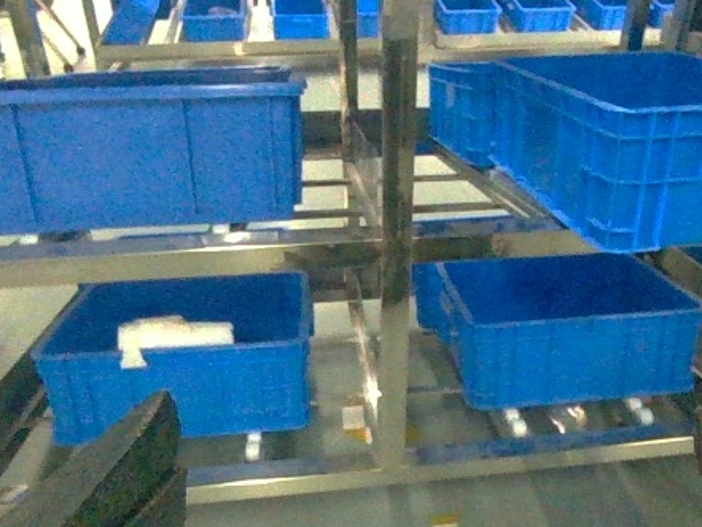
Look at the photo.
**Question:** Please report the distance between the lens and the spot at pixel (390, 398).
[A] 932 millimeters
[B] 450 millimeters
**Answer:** [A]

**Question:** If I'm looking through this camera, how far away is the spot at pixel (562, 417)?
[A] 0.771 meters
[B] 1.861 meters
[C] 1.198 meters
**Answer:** [C]

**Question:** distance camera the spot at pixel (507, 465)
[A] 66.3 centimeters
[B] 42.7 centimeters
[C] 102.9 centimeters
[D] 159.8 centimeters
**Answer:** [C]

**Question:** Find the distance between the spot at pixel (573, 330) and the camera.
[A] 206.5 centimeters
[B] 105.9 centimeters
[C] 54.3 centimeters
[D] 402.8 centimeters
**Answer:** [B]

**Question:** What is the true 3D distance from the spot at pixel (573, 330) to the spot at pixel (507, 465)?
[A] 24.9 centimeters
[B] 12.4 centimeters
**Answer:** [A]

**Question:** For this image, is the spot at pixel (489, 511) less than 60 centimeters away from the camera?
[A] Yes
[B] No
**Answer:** [B]

